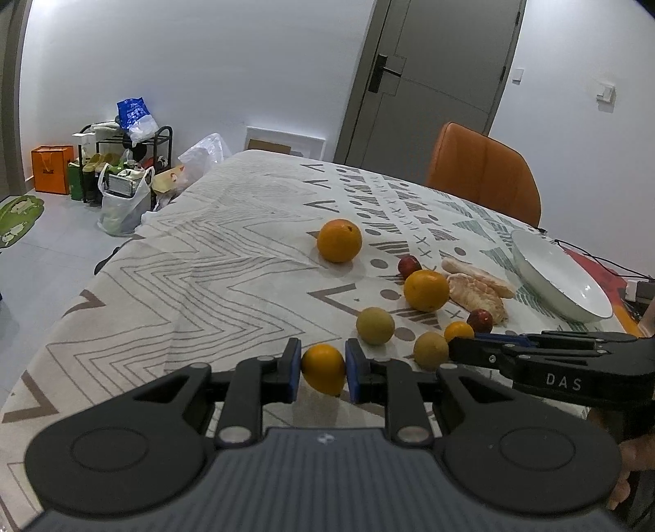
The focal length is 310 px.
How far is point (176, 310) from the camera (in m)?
0.195
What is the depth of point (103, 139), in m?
1.346
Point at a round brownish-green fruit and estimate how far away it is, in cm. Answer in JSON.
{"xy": [376, 325], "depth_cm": 20.5}
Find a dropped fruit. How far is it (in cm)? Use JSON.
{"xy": [481, 320], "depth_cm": 23.5}
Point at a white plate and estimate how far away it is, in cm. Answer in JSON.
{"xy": [549, 270], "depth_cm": 39.9}
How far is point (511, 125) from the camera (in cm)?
134.3
